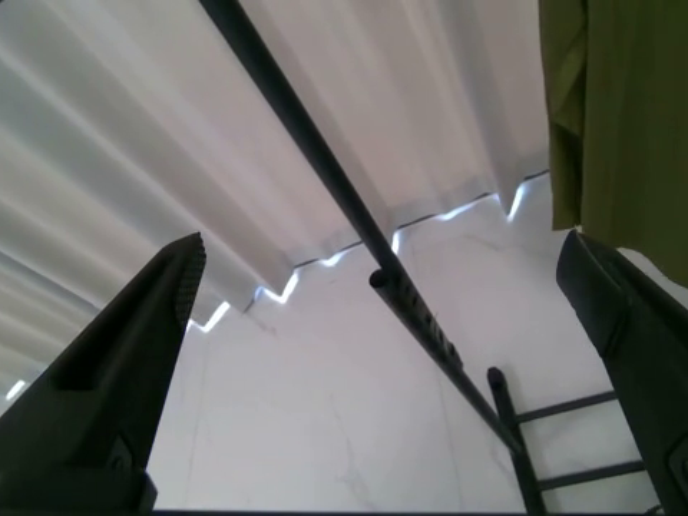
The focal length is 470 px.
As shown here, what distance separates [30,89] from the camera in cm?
101.7

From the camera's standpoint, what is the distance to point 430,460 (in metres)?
1.093

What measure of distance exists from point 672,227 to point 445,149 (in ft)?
2.619

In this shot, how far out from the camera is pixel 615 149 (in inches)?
21.38

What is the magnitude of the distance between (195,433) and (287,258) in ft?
2.086

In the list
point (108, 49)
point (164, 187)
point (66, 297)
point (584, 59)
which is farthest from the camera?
point (66, 297)

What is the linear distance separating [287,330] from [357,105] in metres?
0.754

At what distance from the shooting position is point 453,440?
3.595 feet

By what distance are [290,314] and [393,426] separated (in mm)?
544

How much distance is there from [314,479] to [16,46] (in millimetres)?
1212

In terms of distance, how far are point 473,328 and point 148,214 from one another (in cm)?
96.3

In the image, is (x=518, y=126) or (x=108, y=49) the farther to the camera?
(x=518, y=126)

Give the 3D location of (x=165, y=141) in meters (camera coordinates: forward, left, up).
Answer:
(1.181, 0.458, 0.298)

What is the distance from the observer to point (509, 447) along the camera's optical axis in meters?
0.957

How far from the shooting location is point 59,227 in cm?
130.2

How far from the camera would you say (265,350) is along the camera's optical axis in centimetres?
152.1

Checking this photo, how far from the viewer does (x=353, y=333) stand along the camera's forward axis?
55.37 inches

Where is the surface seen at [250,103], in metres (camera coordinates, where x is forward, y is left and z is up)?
(1.099, 0.224, 0.366)

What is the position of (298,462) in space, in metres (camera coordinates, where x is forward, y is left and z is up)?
(1.245, 0.123, -0.556)

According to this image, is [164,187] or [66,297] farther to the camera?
[66,297]

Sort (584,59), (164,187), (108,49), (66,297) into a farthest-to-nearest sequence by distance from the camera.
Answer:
(66,297), (164,187), (108,49), (584,59)

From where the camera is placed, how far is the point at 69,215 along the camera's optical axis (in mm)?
1277

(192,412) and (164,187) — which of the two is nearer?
(164,187)
